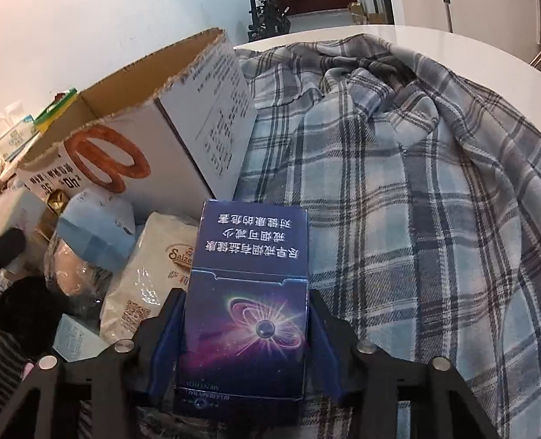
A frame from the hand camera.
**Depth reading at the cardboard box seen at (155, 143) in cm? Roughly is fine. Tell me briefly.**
12 centimetres from the camera.

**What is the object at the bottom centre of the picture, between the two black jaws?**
A dark blue and purple box

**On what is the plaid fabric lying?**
The plaid fabric is lying on a white table.

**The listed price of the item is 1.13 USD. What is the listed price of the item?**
1.13 USD

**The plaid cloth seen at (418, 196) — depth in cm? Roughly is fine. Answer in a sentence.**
It's roughly 14 centimetres from the lens.

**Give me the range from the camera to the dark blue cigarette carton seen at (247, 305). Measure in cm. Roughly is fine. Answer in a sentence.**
The depth is 10 centimetres.

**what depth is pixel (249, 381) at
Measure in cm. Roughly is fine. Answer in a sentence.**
Its depth is about 9 centimetres.

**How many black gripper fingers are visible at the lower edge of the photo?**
Two black gripper fingers are visible.

